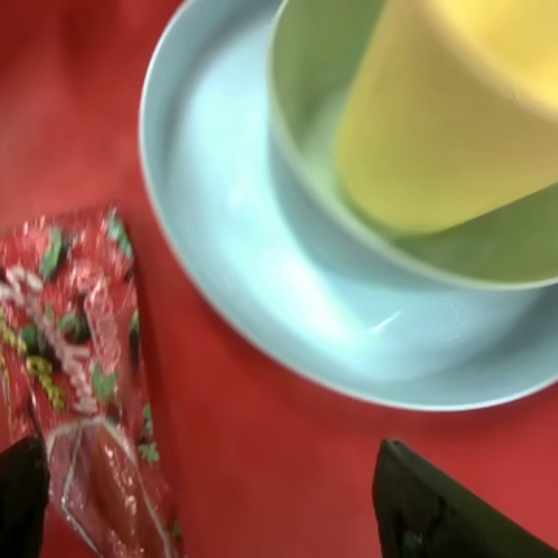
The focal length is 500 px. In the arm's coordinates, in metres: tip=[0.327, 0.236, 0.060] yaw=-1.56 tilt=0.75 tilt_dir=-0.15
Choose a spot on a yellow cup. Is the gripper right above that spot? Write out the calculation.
Yellow cup: pixel (513, 90)
Spot straight below the gripper: (179, 452)
Offset right in the image ≈ 0.055 m
Offset up in the image ≈ 0.069 m
Image right, in the arm's axes = (cos(yaw), sin(yaw)) = (cos(-1.56), sin(-1.56)) = (0.011, -1.000)
Image up, in the arm's axes = (-sin(yaw), cos(yaw)) = (1.000, 0.011)
Move = offset right * image right + offset up * image up = 0.055 * (0.011, -1.000) + 0.069 * (1.000, 0.011) = (0.070, -0.054) m
Goal = tip + move = (0.327, 0.236) + (0.070, -0.054) = (0.397, 0.182) m
Distance to move = sqrt(0.070^2 + (-0.054)^2) = 0.088 m
Lined up (within 0.02 m)? 0.088 >= 0.02, so no
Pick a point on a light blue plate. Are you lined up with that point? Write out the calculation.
Light blue plate: pixel (413, 343)
Spot straight below the gripper: (179, 452)
Offset right in the image ≈ 0.078 m
Offset up in the image ≈ 0.036 m
Image right, in the arm's axes = (cos(yaw), sin(yaw)) = (cos(-1.56), sin(-1.56)) = (0.011, -1.000)
Image up, in the arm's axes = (-sin(yaw), cos(yaw)) = (1.000, 0.011)
Move = offset right * image right + offset up * image up = 0.078 * (0.011, -1.000) + 0.036 * (1.000, 0.011) = (0.037, -0.078) m
Goal = tip + move = (0.327, 0.236) + (0.037, -0.078) = (0.364, 0.158) m
Distance to move = sqrt(0.037^2 + (-0.078)^2) = 0.086 m
Lined up (within 0.02 m)? 0.086 >= 0.02, so no
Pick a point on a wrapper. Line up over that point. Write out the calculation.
Wrapper: pixel (48, 279)
Spot straight below the gripper: (179, 452)
Offset right in the image ≈ -0.044 m
Offset up in the image ≈ 0.053 m
Image right, in the arm's axes = (cos(yaw), sin(yaw)) = (cos(-1.56), sin(-1.56)) = (0.011, -1.000)
Image up, in the arm's axes = (-sin(yaw), cos(yaw)) = (1.000, 0.011)
Move = offset right * image right + offset up * image up = -0.044 * (0.011, -1.000) + 0.053 * (1.000, 0.011) = (0.053, 0.045) m
Goal = tip + move = (0.327, 0.236) + (0.053, 0.045) = (0.380, 0.281) m
Distance to move = sqrt(0.053^2 + 0.045^2) = 0.070 m
Already lined up (within 0.02 m)? 0.070 >= 0.02, so no
